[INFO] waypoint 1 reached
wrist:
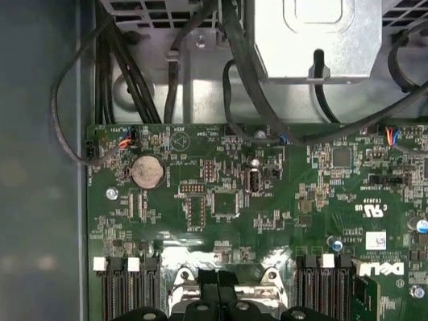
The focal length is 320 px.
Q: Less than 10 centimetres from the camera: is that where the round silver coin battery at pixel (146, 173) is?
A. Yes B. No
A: B
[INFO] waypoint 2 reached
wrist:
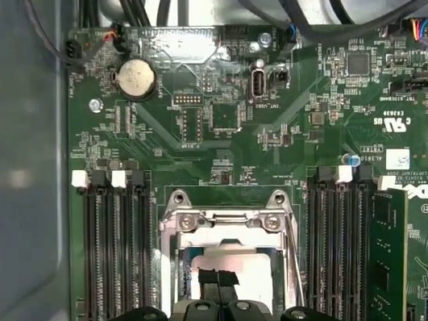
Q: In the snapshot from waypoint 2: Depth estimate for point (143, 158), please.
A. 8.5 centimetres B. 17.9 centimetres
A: B
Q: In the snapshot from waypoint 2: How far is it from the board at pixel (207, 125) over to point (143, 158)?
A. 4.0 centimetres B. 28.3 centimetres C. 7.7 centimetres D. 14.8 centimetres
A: A
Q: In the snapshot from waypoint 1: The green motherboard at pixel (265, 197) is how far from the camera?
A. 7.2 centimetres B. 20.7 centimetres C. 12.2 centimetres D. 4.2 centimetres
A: B
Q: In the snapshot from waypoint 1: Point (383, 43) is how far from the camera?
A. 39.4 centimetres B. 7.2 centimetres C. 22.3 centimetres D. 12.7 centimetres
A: C
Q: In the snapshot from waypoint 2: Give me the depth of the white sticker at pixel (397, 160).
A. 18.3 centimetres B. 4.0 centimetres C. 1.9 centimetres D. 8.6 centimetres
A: A
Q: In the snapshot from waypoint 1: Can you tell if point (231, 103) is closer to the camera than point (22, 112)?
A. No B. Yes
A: A
